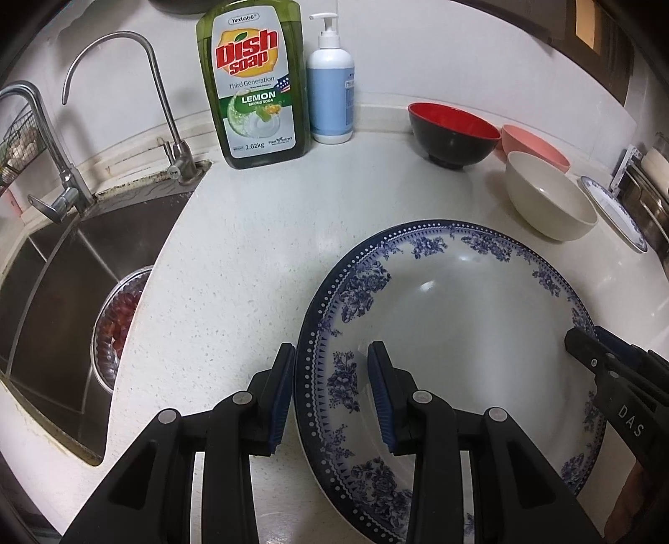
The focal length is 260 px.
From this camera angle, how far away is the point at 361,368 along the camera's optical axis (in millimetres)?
121

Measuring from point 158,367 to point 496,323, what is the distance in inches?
8.93

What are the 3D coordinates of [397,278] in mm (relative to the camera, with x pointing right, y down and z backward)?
(40, -3, -152)

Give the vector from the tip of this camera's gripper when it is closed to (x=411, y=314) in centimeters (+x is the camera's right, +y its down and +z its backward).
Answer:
(4.7, -1.7, -1.5)

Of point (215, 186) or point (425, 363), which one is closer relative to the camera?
point (425, 363)

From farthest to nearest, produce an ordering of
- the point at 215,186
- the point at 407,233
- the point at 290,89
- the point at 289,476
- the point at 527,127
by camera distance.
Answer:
the point at 527,127 > the point at 215,186 > the point at 290,89 > the point at 407,233 > the point at 289,476

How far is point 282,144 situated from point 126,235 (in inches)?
12.52

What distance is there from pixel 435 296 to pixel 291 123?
0.763 feet

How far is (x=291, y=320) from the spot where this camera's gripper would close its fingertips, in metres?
0.040

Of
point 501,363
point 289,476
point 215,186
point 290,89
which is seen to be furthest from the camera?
point 215,186

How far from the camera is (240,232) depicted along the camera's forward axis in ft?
0.688

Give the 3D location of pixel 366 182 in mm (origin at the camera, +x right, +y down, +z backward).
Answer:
(35, -106, -250)

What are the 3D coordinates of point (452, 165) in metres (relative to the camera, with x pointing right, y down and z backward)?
(0.155, -0.154, -0.280)

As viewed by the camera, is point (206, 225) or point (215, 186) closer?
point (206, 225)

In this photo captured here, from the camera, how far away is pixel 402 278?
15.3cm

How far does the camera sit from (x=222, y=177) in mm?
271

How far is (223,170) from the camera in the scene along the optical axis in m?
0.282

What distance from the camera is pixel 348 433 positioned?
0.098 m

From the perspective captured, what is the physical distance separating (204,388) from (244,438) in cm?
8.7

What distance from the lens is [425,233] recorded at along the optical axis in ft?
0.537

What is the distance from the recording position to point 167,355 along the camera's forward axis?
0.472 feet

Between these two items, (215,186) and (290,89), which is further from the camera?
(215,186)

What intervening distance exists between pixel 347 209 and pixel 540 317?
0.600 feet

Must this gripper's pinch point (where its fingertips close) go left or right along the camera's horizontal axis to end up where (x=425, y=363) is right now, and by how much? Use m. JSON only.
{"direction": "right", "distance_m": 0.051}

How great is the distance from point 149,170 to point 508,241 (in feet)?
1.645

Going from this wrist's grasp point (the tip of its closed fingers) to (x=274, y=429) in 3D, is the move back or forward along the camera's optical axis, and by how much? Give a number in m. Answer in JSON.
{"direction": "back", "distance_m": 0.060}

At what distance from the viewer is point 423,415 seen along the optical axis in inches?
2.65
